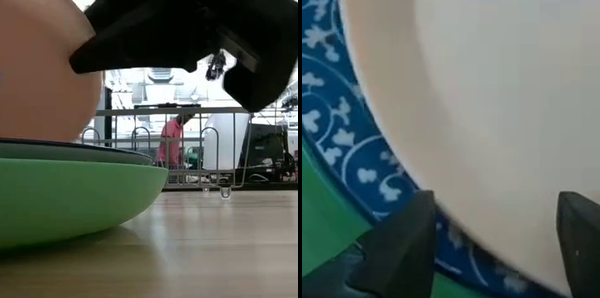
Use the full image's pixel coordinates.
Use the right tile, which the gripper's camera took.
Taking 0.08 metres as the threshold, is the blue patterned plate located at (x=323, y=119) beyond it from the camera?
yes

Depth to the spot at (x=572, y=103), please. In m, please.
0.130 metres

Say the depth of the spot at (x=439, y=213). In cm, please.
11.3 centimetres

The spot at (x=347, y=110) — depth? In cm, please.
12.7 centimetres

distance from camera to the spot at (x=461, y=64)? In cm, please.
13.4 centimetres

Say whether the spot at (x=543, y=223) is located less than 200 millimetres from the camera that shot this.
yes

